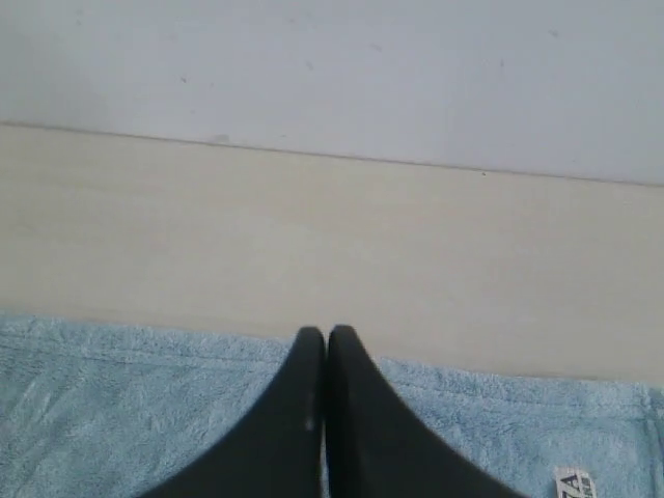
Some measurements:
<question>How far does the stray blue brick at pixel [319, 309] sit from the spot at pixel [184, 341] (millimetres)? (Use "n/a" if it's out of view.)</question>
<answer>n/a</answer>
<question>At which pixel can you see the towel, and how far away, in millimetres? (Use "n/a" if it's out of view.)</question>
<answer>[126, 406], 309 millimeters</answer>
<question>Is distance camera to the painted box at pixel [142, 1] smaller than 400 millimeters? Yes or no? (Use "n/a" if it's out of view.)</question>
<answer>n/a</answer>
